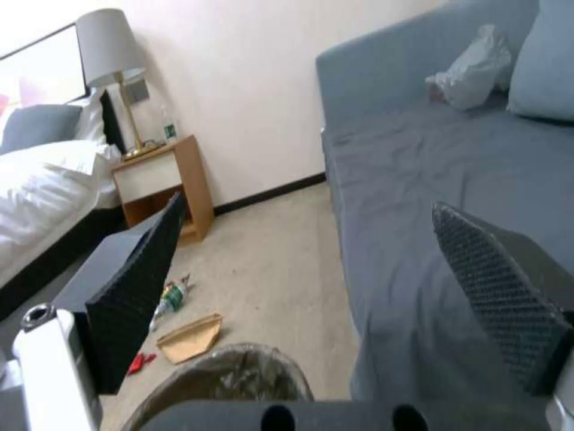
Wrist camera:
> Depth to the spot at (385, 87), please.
150.0 cm.
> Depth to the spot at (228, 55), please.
163.6 cm.
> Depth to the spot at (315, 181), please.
184.4 cm.
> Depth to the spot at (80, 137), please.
156.7 cm.
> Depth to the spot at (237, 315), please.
98.5 cm.
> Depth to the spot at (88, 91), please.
163.3 cm.
